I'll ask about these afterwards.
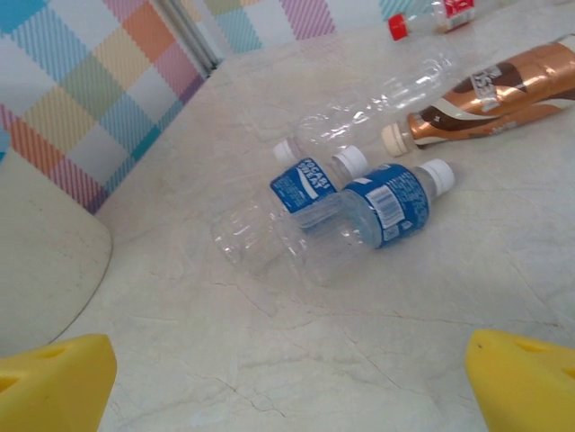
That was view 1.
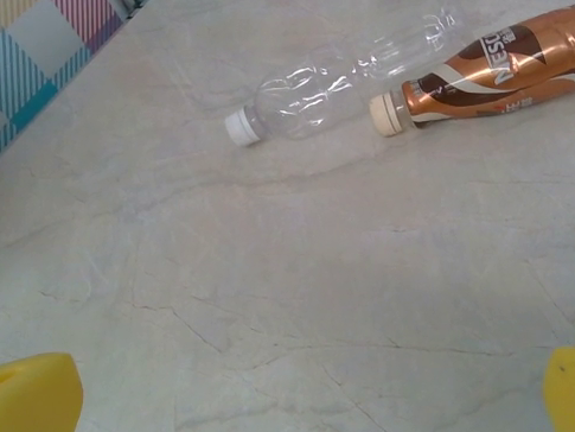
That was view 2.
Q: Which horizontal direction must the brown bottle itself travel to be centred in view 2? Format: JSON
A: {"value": "left"}
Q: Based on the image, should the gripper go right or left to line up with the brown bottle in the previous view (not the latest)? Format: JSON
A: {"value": "right"}
